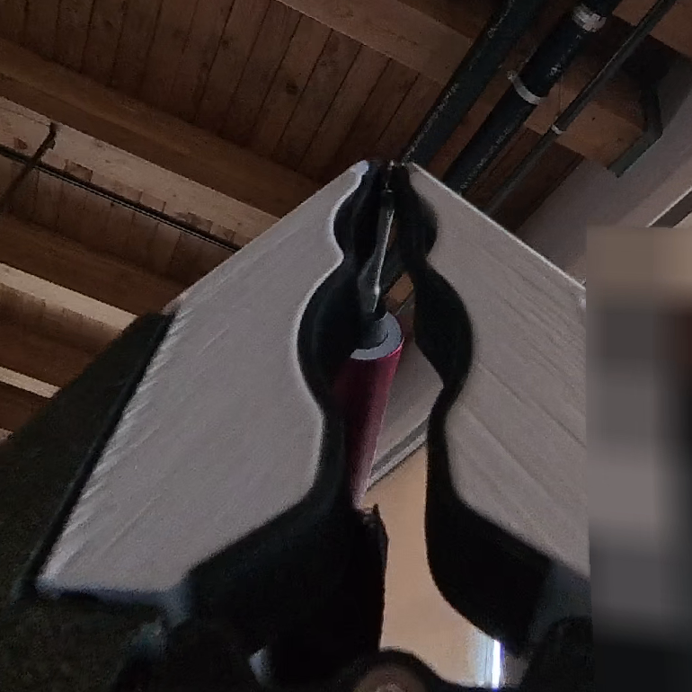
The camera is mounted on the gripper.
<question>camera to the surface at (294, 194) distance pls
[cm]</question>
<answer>332.5</answer>
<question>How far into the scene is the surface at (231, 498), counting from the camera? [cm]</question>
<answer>7.5</answer>
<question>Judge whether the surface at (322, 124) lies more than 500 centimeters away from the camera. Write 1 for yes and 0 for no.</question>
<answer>0</answer>
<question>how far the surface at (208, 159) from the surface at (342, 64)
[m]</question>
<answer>0.783</answer>
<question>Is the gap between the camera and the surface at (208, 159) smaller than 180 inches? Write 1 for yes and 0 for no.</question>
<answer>1</answer>
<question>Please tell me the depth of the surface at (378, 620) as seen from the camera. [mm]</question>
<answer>248</answer>
